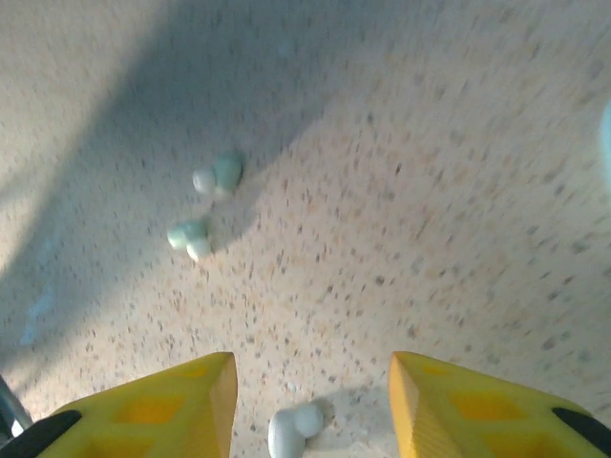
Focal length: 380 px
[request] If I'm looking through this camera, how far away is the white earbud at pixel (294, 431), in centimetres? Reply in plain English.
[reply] The white earbud at pixel (294, 431) sits 16.1 centimetres from the camera.
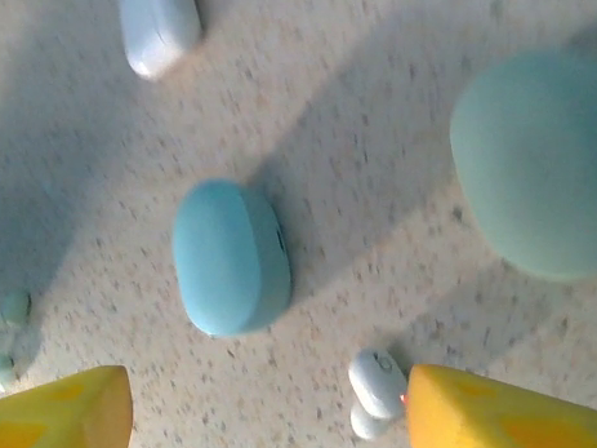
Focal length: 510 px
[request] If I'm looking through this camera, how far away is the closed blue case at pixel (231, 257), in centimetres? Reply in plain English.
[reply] The closed blue case at pixel (231, 257) sits 17.7 centimetres from the camera.
